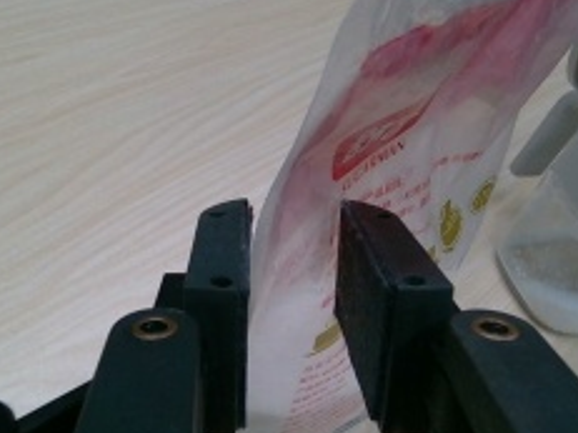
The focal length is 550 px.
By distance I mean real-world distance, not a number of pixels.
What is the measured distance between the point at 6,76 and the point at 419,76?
35.0 cm

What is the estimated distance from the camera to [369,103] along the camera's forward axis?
10.2cm

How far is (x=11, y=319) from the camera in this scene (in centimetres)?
24.5

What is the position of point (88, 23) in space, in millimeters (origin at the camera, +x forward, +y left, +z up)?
(431, 159, 153)

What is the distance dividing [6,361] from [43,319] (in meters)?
0.03

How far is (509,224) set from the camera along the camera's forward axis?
0.35 m

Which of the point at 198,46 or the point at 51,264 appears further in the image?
the point at 198,46

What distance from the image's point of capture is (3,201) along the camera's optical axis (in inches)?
11.50

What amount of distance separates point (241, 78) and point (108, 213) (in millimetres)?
165

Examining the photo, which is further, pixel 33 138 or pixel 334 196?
pixel 33 138

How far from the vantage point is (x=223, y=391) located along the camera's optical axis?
0.270 feet

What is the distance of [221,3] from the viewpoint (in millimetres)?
487

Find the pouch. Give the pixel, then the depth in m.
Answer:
(431, 123), 0.116 m

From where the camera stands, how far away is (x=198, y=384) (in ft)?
0.22

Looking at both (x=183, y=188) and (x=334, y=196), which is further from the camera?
(x=183, y=188)

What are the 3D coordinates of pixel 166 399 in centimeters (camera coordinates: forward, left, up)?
(5.9, 1.4, -2.1)

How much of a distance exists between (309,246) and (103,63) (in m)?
0.34

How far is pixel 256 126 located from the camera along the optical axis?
37.6cm
